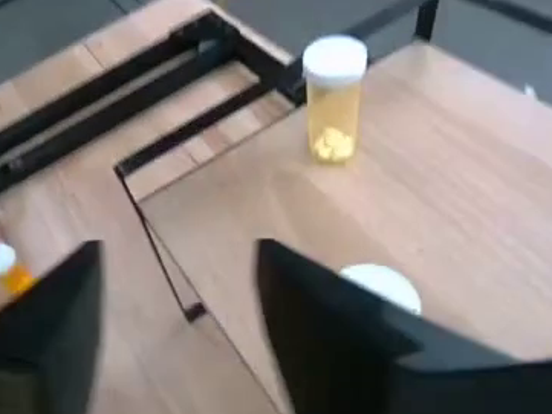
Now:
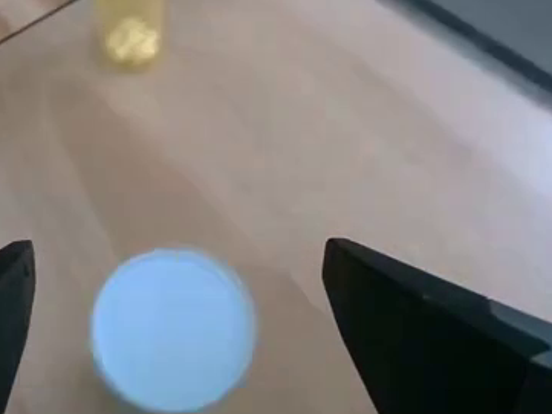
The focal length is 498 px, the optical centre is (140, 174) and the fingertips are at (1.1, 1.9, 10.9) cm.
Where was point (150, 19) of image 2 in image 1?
[347, 129]
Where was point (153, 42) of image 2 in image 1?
[349, 145]
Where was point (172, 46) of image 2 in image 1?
[362, 147]
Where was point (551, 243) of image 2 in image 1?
out of view
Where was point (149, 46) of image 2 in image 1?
[345, 148]
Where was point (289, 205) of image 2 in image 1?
[459, 262]
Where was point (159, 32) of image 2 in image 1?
[354, 138]
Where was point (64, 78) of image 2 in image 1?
[282, 170]
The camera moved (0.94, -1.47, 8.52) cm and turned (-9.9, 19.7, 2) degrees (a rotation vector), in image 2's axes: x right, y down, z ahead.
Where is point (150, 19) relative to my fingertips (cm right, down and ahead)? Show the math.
In image 1: (347, 129)
Lens distortion: small
Corrected for the turn = (347, 129) rotated by (9.9, -19.7, -2) degrees = (165, 42)
Disparity in y = 42 − 19 = 23 px
Pixels from centre = 42 − 174 = -132 px
Depth = (focal length × move down − pixels from centre × move ahead) ÷ disparity = (498 × (-1.47) − (-132) × 8.52) ÷ 23 = (-732.06 − (-1124.64)) ÷ 23 = 392.58 ÷ 23 = 17.1 cm
Right of the camera = (x − centre x) × depth ÷ focal length = (150 − 140) × 17.1 ÷ 498 = 0.3 cm
Down from the camera = (y − centre y) × depth ÷ focal length = (19 − 174) × 17.1 ÷ 498 = -5.3 cm
From the fingertips = (right, down, depth) − fingertips = (0.3, -5.3, 17.1) − (1.1, 1.9, 10.9) = (-0.8, -7.2, 6.2) cm
If I closed now, would that point be between the fingertips? no
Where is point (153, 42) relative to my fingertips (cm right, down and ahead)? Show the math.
In image 1: (349, 145)
Lens distortion: small, but the parallax is too slight for a reliable depth
Depth ≈ 18.0 cm
Right of the camera = (x − centre x) × depth ÷ focal length = (153 − 140) × 18.0 ÷ 498 = 0.5 cm
Down from the camera = (y − centre y) × depth ÷ focal length = (42 − 174) × 18.0 ÷ 498 = -4.8 cm
From the fingertips = (right, down, depth) − fingertips = (0.5, -4.8, 18.0) − (1.1, 1.9, 10.9) = (-0.6, -6.7, 7.1) cm
If I closed now, would that point be between the fingertips? no
